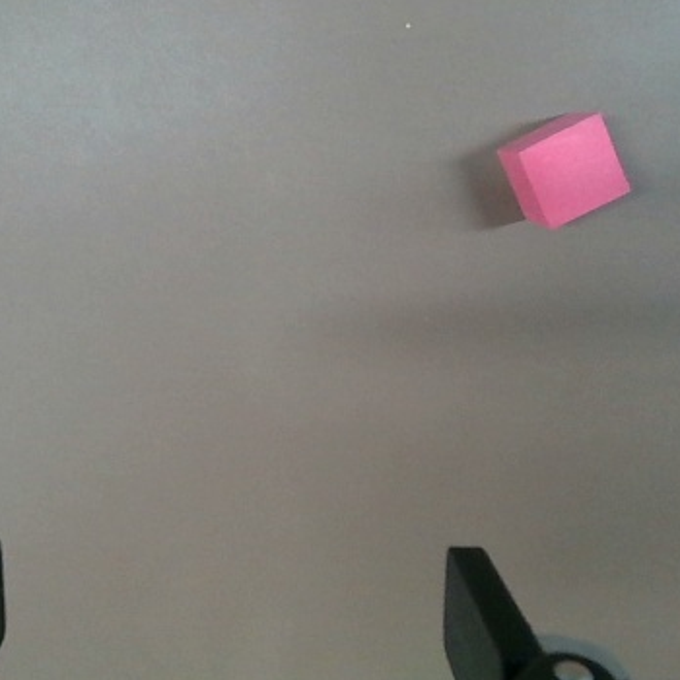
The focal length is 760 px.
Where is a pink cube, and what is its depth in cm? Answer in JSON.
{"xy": [566, 173], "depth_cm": 51.0}
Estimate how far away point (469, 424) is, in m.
0.618
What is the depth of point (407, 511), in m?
0.639
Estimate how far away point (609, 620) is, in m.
0.653
